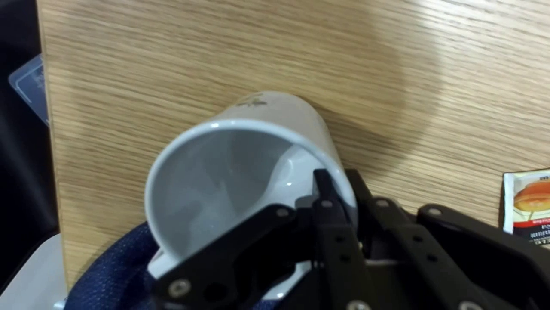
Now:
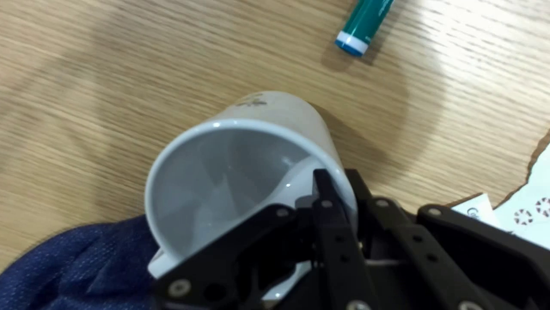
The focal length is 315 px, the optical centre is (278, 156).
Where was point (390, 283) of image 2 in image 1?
on the gripper
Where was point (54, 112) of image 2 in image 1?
[127, 94]
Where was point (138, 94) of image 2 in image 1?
[221, 63]
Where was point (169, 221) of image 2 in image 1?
moved
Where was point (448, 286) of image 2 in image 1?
on the gripper
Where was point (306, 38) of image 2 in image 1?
out of view
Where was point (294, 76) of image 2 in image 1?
[405, 19]
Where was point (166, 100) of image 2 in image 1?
[254, 65]
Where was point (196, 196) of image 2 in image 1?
moved
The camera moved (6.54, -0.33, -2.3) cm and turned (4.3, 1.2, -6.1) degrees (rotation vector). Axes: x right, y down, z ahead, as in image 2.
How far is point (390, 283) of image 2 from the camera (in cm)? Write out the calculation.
In image 1: it moves with the camera, so can't triangulate
Estimated depth ~ 8.8 cm
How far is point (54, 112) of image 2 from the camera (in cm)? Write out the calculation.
In image 1: (127, 94)
Lens distortion: small
Without the rotation = (127, 94) rotated by (-4.3, -1.2, 6.1) degrees = (127, 102)
Shift in x = 127 - 54 = 73 px
Pixels from centre = 127 - 278 = -151 px
Depth = (focal length * move right - pixels from centre * move ahead) / shift = (315 * 6.54 - (-151) * (-2.3)) / 73 = (2060.1 - 347.3) / 73 = 1712.8 / 73 = 23.5 cm
